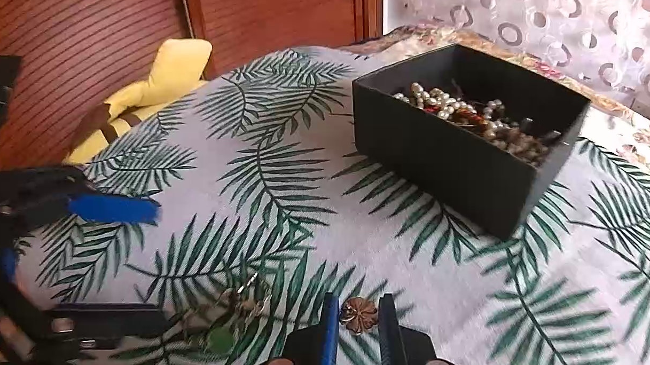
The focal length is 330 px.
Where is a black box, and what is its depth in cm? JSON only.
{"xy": [492, 188], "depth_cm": 16.3}
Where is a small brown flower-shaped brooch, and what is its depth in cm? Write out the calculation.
Position in the image: (358, 312)
Edges: (358, 297), (358, 334)
Apparent span = 334 - 297 = 37 px
Physical span: about 1.6 cm
Distance = focal length * physical span / apparent span = 330 * 1.6 / 37 = 14.3 cm
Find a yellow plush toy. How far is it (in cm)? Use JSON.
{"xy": [180, 62], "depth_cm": 50.3}
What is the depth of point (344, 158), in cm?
23.7
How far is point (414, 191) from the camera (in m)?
0.211
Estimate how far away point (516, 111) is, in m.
0.239
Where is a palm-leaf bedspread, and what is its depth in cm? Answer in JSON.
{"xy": [619, 298], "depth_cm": 14.7}
